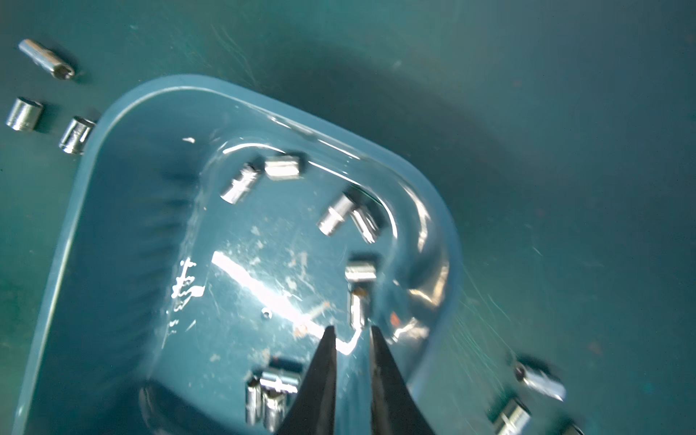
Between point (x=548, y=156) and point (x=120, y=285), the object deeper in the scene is point (x=548, y=156).
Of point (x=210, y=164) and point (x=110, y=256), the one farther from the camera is point (x=210, y=164).
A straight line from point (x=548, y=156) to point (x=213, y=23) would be 23.1 centimetres long.
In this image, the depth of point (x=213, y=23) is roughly 15.6 centimetres.
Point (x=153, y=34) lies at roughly 15.8 centimetres from the camera.
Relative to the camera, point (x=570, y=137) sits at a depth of 15.7 centimetres.
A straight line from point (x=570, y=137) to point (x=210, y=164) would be 23.3 centimetres long.
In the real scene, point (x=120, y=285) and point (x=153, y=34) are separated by 14.7 centimetres, point to point.
